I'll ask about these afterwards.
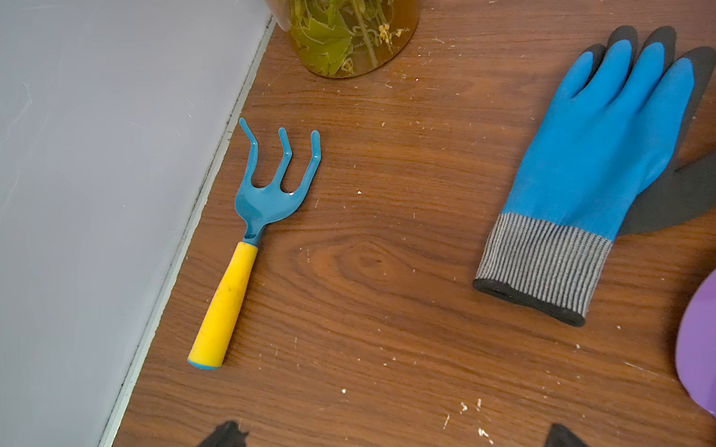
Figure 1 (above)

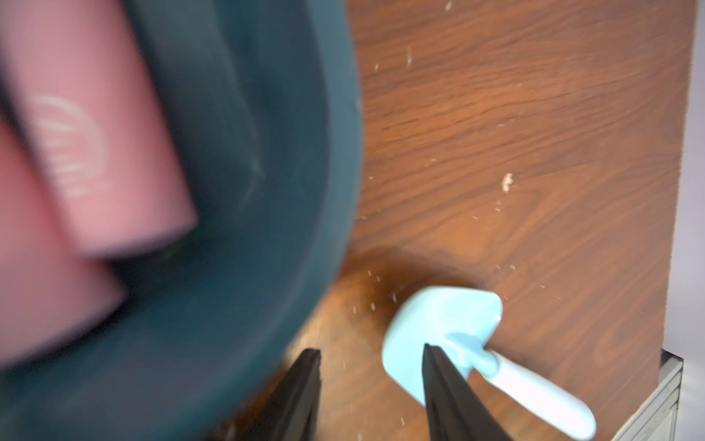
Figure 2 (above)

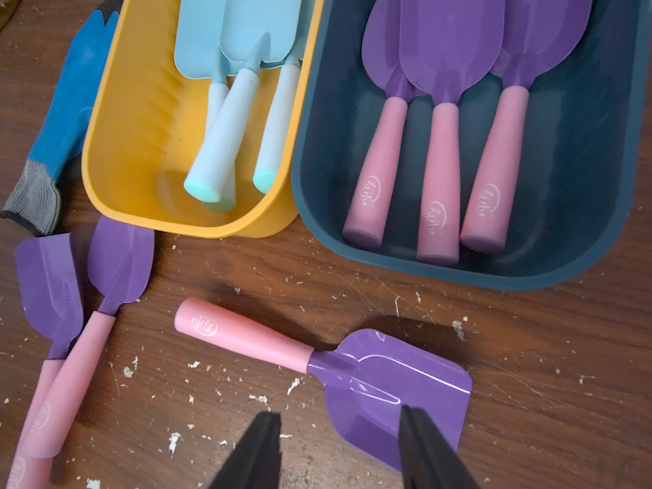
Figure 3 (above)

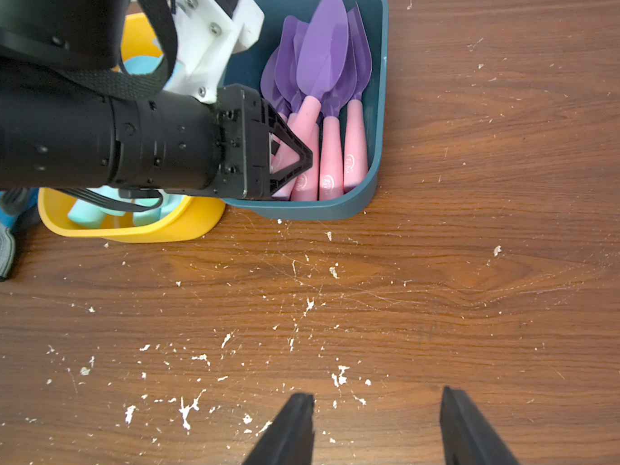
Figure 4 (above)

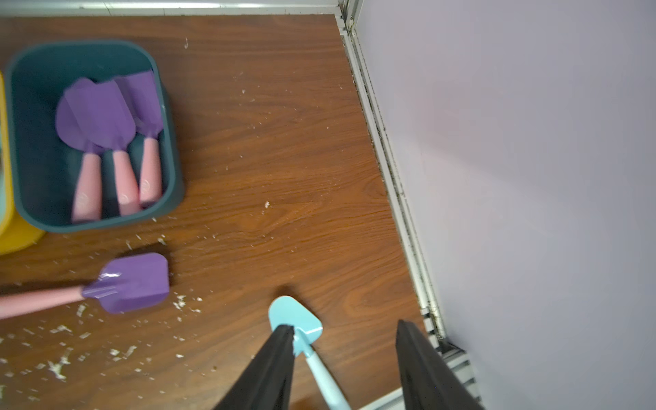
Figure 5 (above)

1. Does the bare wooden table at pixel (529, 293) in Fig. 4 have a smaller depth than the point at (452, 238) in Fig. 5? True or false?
true
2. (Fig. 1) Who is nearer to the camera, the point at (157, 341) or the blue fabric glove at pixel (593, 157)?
blue fabric glove at pixel (593, 157)
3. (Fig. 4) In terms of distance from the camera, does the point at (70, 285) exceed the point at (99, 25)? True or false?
true
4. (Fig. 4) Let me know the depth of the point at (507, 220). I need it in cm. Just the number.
27.5
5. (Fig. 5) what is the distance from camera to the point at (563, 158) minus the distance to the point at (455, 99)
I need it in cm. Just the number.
-10.1
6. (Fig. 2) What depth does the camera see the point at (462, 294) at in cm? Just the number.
12.5
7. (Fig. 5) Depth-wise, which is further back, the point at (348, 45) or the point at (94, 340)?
point at (348, 45)
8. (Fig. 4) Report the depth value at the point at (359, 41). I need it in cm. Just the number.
33.9
